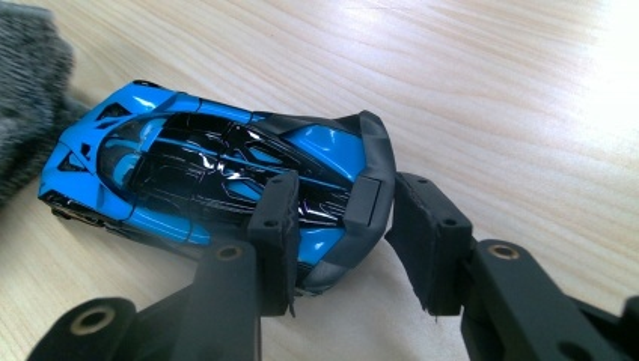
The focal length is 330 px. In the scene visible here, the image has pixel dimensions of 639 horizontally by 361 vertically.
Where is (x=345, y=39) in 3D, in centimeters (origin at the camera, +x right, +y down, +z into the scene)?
(1.6, -8.4, 19.5)

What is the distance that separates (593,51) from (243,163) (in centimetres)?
19.9

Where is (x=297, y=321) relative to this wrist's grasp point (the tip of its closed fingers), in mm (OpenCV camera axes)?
(-17, 45, 7)

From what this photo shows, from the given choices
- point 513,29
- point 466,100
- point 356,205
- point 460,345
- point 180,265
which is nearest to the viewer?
point 356,205

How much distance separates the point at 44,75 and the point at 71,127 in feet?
0.116

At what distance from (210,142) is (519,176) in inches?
5.09

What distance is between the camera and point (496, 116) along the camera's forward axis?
160mm

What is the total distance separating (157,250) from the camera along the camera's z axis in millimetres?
136

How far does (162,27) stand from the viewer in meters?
0.213

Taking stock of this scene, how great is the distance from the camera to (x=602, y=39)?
0.598 ft

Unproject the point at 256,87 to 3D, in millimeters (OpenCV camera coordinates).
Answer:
(-34, -51, 180)

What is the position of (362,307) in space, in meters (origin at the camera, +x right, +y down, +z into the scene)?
(0.016, 0.047, 0.120)

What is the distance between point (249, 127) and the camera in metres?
0.115

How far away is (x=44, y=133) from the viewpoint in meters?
0.154

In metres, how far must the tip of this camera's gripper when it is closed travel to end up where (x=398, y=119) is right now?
0.069

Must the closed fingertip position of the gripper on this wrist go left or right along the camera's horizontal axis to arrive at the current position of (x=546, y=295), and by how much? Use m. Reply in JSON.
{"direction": "right", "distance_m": 0.030}

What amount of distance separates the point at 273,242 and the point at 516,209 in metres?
0.112

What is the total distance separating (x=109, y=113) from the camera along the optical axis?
0.446 feet

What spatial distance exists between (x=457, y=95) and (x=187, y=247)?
0.146m

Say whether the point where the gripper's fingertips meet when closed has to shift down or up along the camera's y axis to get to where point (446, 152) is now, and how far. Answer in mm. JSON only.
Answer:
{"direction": "up", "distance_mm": 19}

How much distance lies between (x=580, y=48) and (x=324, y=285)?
7.77 inches

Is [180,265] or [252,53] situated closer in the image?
[180,265]

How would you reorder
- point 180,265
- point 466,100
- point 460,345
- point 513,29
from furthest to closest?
point 513,29
point 466,100
point 180,265
point 460,345

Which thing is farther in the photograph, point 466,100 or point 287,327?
point 466,100

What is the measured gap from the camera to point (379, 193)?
0.090 meters

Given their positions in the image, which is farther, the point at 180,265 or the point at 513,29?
the point at 513,29

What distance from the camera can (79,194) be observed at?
10.8 cm
